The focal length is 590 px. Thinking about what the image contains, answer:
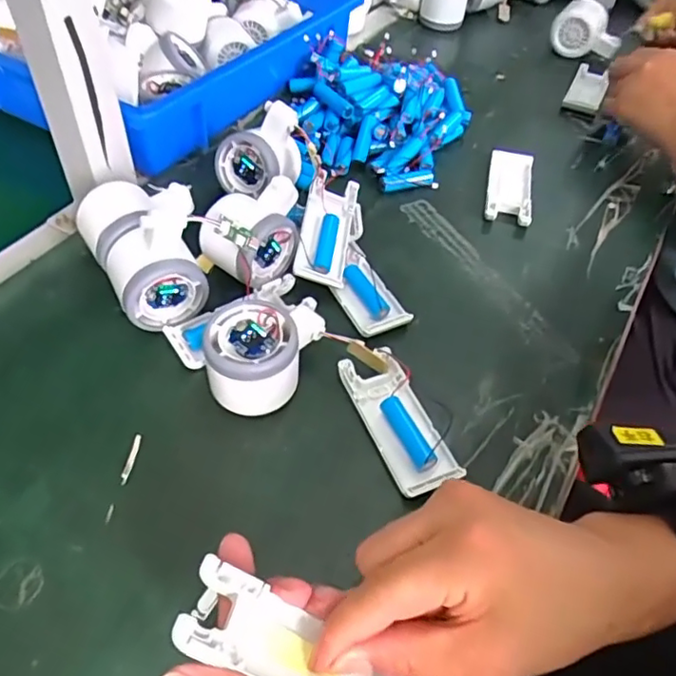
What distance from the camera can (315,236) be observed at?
0.458m

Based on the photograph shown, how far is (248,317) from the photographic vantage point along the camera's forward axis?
37.4cm

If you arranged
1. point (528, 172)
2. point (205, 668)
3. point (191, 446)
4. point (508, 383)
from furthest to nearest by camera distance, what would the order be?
point (528, 172) → point (508, 383) → point (191, 446) → point (205, 668)

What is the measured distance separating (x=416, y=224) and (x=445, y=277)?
7.2 cm

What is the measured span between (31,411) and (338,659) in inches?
9.58

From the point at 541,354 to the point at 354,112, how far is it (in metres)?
0.306

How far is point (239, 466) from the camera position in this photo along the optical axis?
361 millimetres

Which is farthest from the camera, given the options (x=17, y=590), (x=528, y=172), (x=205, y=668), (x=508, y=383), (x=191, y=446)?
(x=528, y=172)

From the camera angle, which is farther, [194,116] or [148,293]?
[194,116]

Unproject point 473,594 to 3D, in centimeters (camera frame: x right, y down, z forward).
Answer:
(5.3, 10.1, 23.6)

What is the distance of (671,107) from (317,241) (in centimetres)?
36.5

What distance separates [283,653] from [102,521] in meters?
0.137

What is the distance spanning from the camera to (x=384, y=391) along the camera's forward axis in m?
0.394

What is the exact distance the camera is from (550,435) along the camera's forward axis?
1.259 ft

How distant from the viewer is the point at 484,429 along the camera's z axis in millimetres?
383

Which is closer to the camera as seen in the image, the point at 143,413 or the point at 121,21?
the point at 143,413

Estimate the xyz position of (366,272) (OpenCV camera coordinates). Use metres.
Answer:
(0.022, -0.051, 0.462)

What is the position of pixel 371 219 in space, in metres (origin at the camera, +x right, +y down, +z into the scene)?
(0.029, -0.104, 0.514)

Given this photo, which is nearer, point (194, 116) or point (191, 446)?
point (191, 446)

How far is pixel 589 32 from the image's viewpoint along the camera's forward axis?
0.741m

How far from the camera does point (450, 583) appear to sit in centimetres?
23.6

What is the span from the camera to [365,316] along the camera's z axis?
1.432ft

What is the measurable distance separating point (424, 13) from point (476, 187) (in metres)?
0.372
